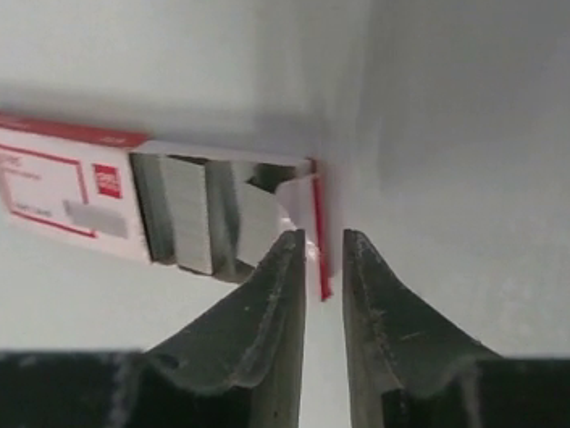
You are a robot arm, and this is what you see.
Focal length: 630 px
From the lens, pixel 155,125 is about 18.4 cm away.
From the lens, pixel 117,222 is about 19.3 cm away.
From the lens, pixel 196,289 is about 20.8 cm away.
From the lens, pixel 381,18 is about 13.4 cm away.
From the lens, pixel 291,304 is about 10.6 cm away.
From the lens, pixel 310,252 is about 16.8 cm away.
